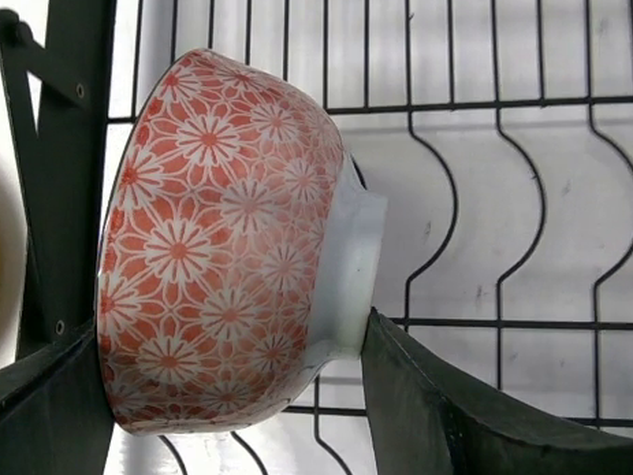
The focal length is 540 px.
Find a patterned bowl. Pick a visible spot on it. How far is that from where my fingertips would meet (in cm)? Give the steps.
Where the fingertips would meet: pixel (241, 325), depth: about 14.9 cm
Patterned bowl: pixel (242, 233), depth: about 11.3 cm
Forward = object depth - fingertip depth = 11.3 - 14.9 = -3.6 cm
Right of the fingertips: about 0.1 cm
Down from the fingertips: about -2.4 cm
Straight-line distance = sqrt(forward^2 + right^2 + down^2) = sqrt((-3.6)^2 + 0.1^2 + (-2.4)^2) = 4.3 cm
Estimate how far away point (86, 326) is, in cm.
12.8
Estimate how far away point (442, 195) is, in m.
0.241
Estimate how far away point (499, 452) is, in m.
0.063
